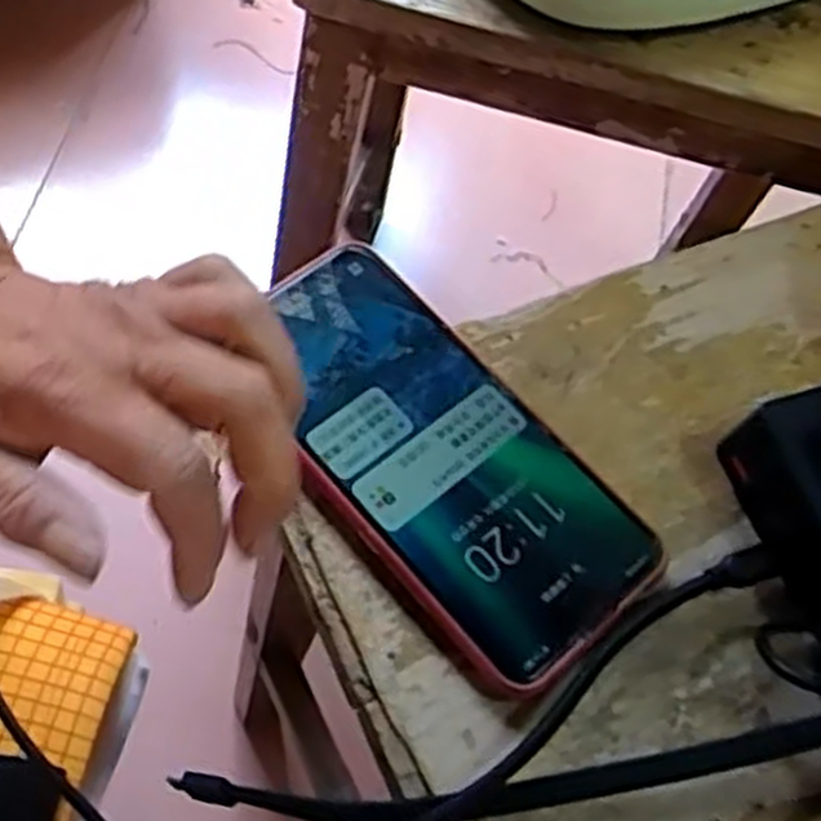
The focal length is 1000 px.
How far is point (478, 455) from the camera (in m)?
0.339
